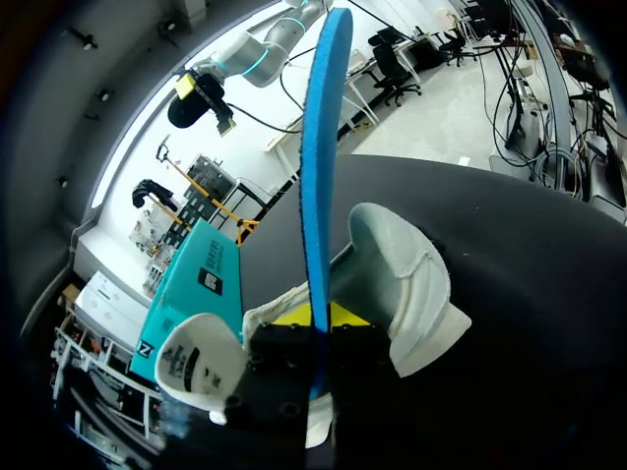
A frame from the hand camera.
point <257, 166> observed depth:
111.0 inches
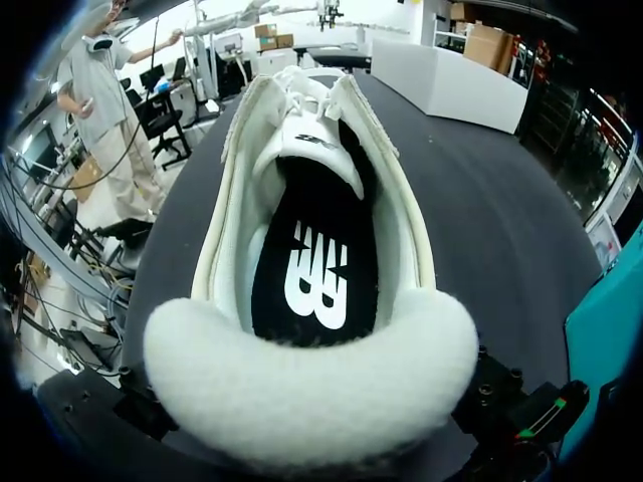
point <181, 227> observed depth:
6.7 inches
